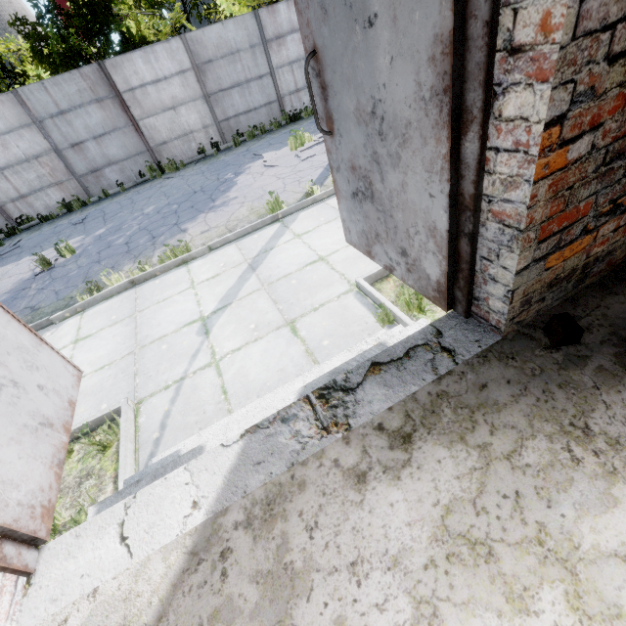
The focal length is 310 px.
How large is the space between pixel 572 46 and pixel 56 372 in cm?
287

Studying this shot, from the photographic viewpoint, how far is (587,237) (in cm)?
142

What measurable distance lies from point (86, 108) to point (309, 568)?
15221 millimetres

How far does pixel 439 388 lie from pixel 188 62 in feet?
48.4

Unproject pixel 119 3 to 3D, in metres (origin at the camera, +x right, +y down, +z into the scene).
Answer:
(-9.10, -14.58, 14.74)

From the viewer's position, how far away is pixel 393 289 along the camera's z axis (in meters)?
3.91

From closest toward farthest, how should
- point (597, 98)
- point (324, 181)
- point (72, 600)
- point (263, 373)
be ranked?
point (597, 98)
point (72, 600)
point (263, 373)
point (324, 181)

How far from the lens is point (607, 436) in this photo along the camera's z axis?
1.16m

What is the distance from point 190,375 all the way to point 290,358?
1.25 m

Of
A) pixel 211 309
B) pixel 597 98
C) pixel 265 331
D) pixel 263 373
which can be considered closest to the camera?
pixel 597 98

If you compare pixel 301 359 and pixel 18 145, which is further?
pixel 18 145

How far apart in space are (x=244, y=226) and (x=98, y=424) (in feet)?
14.7

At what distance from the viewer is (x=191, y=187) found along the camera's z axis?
10.1 meters

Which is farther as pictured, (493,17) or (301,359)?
(301,359)

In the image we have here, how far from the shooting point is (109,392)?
3875mm

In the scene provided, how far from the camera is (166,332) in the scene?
4.51 meters

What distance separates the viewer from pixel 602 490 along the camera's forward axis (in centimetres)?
105

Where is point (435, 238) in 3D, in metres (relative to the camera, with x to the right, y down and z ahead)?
(0.62, -0.38, 1.57)

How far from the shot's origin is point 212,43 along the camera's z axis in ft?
37.8

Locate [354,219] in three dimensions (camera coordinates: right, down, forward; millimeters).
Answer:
(308, -691, 2316)

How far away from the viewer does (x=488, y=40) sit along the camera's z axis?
0.96 meters

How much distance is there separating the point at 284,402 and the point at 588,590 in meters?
1.49

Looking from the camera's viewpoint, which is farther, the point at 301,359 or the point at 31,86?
the point at 31,86
